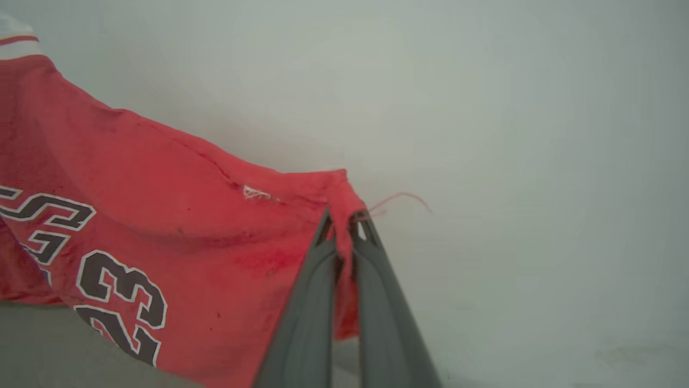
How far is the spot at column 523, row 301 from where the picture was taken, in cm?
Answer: 30.8 centimetres
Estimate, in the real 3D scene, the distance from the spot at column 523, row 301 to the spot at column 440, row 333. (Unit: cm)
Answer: 12.5 centimetres
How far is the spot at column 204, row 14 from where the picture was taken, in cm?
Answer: 26.9 centimetres
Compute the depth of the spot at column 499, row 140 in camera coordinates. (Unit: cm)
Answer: 23.8 centimetres
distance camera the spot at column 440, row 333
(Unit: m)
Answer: 0.375 metres
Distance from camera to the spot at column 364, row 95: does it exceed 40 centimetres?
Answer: nope
